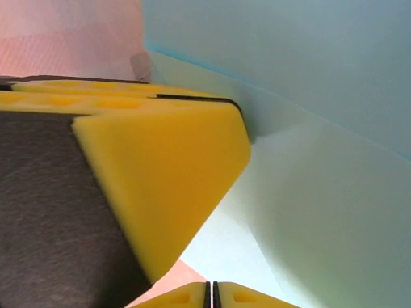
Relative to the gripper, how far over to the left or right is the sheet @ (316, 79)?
Right 0.9 in.
